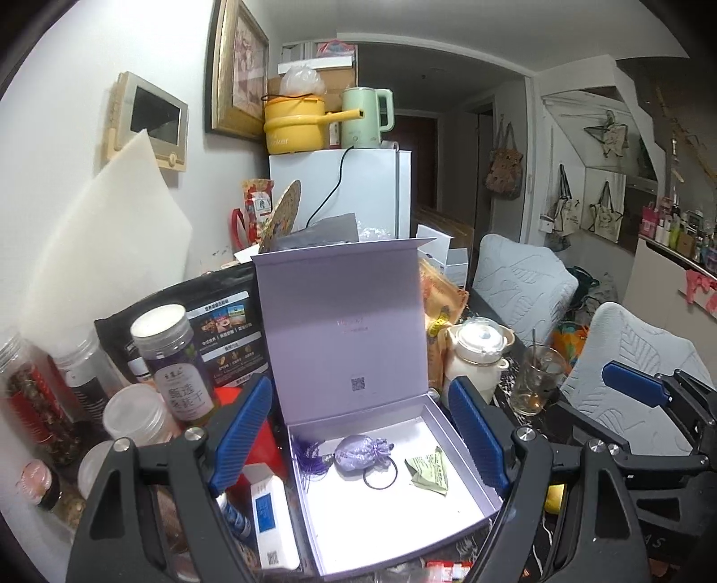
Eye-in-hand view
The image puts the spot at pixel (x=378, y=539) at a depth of 24.4 centimeters.
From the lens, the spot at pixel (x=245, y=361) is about 32.8 centimeters away.
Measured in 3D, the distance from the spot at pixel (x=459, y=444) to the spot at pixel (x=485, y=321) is 18.9 centimeters.
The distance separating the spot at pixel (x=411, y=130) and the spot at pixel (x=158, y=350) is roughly 400.3 centimeters.
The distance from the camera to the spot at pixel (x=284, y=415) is 35.1 centimeters.
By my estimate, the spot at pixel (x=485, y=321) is 39.6 centimeters from the camera.
